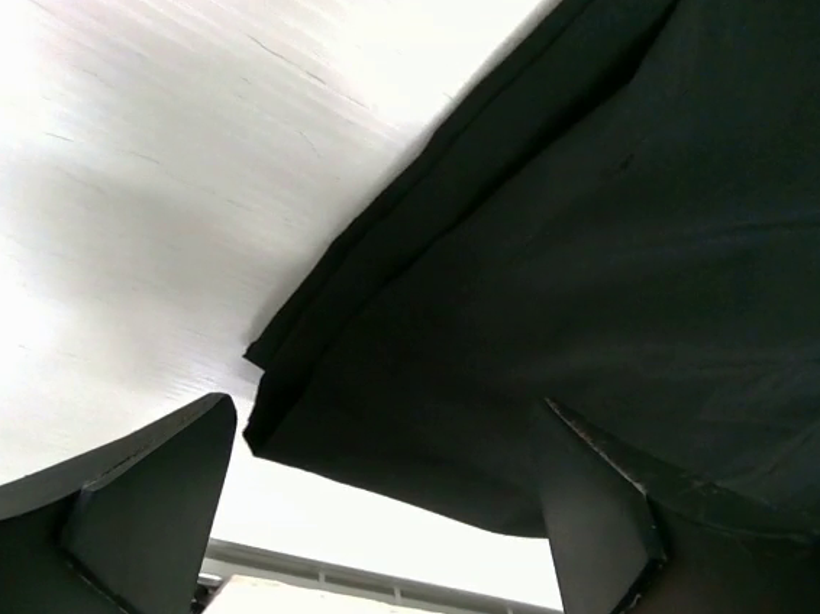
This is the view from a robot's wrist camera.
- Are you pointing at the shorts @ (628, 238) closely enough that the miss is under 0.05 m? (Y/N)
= N
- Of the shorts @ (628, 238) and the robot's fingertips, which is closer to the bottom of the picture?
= the robot's fingertips
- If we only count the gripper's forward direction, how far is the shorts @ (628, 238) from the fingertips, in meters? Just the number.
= 0.059
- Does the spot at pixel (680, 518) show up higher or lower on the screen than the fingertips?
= lower
